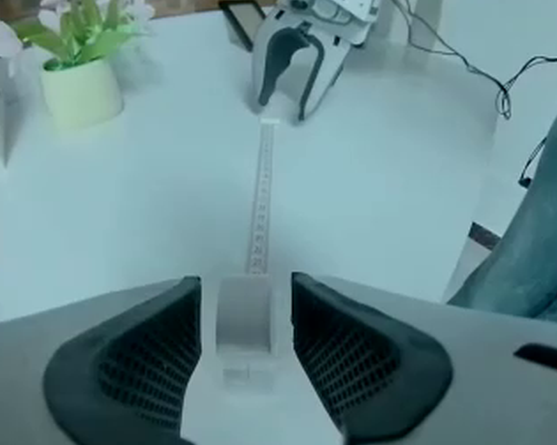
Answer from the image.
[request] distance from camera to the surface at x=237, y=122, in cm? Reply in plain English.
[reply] The photo places the surface at x=237, y=122 at a depth of 30.0 cm.
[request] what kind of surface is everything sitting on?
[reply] a smooth, pale tabletop
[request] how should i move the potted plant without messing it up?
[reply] hold it by the pot and keep it upright so the leaves and flowers don't get crushed.
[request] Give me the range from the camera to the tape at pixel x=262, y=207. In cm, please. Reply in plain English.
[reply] The camera sees the tape at pixel x=262, y=207 at a depth of 22.2 cm.
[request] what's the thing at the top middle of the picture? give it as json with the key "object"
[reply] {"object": "robot gripper"}
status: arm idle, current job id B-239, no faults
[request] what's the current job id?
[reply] B-239
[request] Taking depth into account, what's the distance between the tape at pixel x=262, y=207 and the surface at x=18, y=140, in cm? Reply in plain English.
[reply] The vector from the tape at pixel x=262, y=207 to the surface at x=18, y=140 has a length of 31.8 cm.
